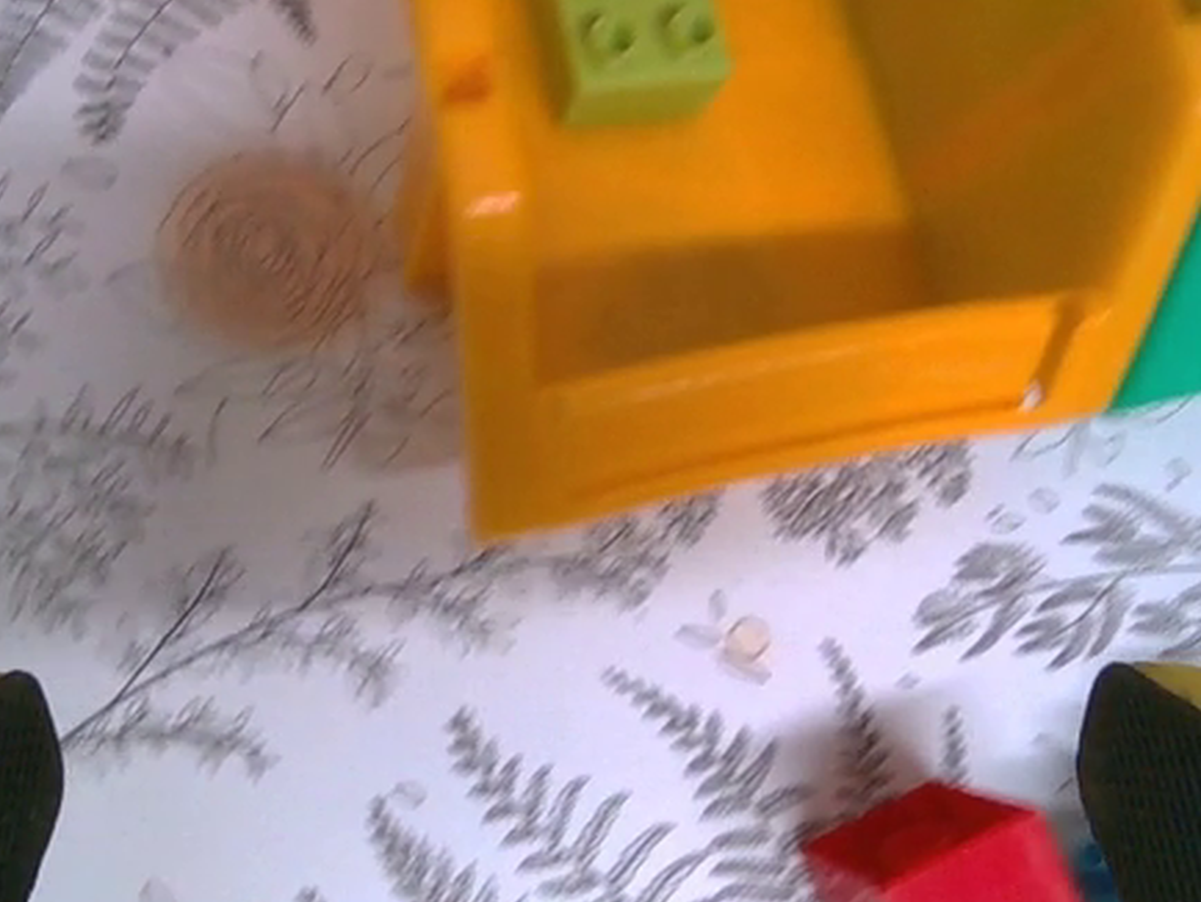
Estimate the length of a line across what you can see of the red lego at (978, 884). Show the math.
Real size ≈ 4.1 cm
Opposite edges: (820, 884), (1075, 884)
Apparent size = 1075 - 820 = 255 px
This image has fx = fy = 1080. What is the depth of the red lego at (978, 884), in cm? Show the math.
Distance from the camera = focal length · real size / apparent size = 1080 · 4.1 / 255 = 17.4 cm
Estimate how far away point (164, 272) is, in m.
0.200
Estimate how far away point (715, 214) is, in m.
0.222
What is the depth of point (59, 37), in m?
0.207
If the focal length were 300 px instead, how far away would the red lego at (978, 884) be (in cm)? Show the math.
Distance from the camera = focal length · real size / apparent size = 300 · 4.1 / 255 = 4.8 cm
